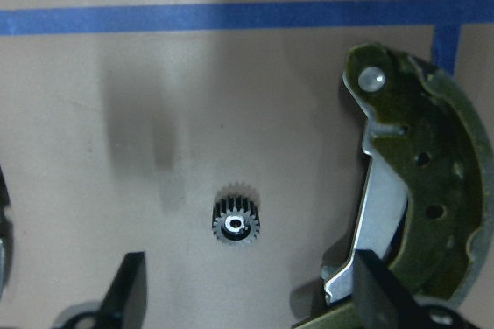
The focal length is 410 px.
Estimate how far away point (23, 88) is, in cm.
16.7
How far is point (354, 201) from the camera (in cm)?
18.4
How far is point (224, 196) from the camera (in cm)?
18.4
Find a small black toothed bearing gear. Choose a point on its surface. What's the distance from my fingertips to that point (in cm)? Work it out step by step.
Where the fingertips would meet: at (247, 265), depth ≈ 16.0 cm
Small black toothed bearing gear: at (236, 224), depth ≈ 18.4 cm
Forward = object depth − fingertip depth = 18.4 − 16.0 = 2.4 cm
Right of the fingertips ≈ -0.3 cm
Down from the fingertips ≈ -1.0 cm
Total distance = √(forward² + right² + down²) = √(2.4² + (-0.3)² + (-1.0)²) = 2.6 cm
